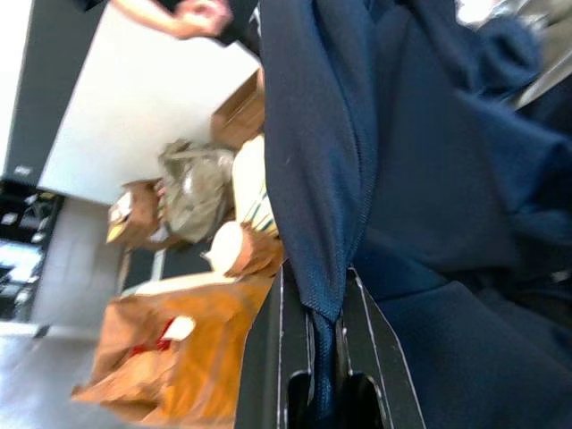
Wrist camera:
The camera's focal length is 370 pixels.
[request] Estimate depth: the spot at x=351, y=307. Answer in a sentence.
[reply] I'd estimate 7.8 cm.
[request] How far is the spot at x=249, y=375 located from the spot at x=280, y=278? Answer in a sentence.
[reply] That's roughly 2.4 cm.
[request] Farther one, the spot at x=249, y=375 or the spot at x=450, y=307? Answer in a sentence.
[reply] The spot at x=450, y=307 sits farther back.
[request] What's the range from the camera to the spot at x=280, y=278? Tell me briefly.
[reply] 8.6 cm or so.
[request] What is the depth separation between the spot at x=415, y=400 and the spot at x=348, y=247, the farther of the two? Answer in a sentence.
[reply] It's 2.5 cm deeper.
[request] how far between the spot at x=450, y=399 and the spot at x=450, y=307
Answer in a sentence.
[reply] The distance is about 2.6 cm.
[request] For this image, determine the depth of the spot at x=450, y=399. Tell me briefly.
[reply] About 9.5 cm.
[request] How far apart, point to point, are the spot at x=415, y=400 and the spot at x=351, y=307? Answer in a sentence.
[reply] The distance is about 2.2 cm.
